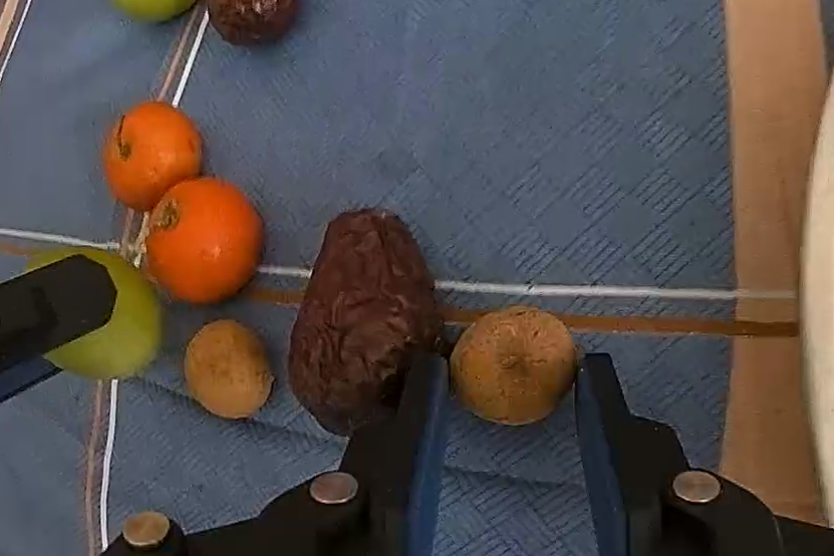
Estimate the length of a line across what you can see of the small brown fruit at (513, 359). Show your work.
Physical size ≈ 2.3 cm
Endpoints: (498, 423), (527, 306)
Size in the image = √((527 − 498)² + (423 − 306)²) = 121 px
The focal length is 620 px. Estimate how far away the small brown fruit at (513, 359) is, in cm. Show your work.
Distance = focal length × physical size / size in the image = 620 × 2.3 / 121 = 11.8 cm
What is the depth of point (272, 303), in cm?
16.3
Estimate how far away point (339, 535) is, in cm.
6.7
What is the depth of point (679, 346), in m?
0.129
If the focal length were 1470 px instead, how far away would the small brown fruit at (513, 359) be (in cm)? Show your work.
Distance = focal length × physical size / size in the image = 1470 × 2.3 / 121 = 27.9 cm
